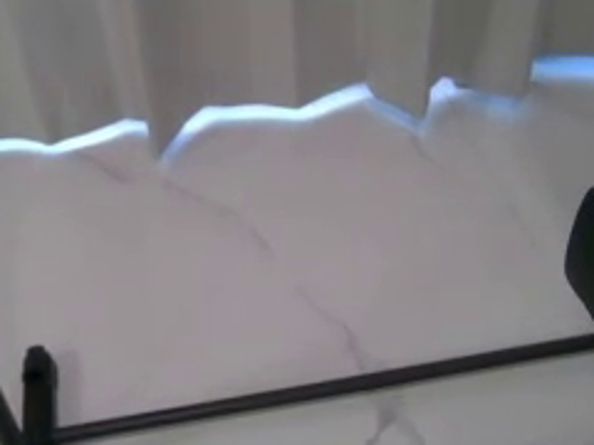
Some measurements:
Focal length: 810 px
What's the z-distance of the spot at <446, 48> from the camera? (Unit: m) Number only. 1.306
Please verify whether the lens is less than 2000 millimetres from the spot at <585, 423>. yes
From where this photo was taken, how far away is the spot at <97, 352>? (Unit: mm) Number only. 992
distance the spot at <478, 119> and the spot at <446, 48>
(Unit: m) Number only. 0.133
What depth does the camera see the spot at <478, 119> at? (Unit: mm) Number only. 1355
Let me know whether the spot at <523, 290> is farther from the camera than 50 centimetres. yes
